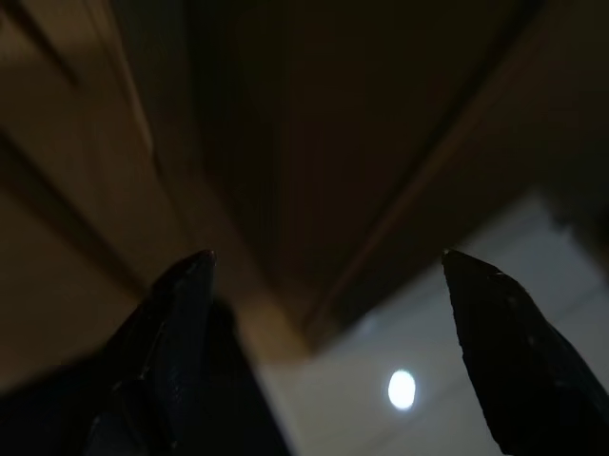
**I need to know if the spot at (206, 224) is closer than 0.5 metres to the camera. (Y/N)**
N

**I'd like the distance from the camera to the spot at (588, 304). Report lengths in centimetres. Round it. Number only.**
88

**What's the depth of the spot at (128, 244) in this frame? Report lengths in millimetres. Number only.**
876

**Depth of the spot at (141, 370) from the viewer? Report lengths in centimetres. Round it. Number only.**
6

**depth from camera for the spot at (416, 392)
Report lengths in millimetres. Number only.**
798

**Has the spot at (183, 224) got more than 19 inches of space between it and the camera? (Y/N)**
Y

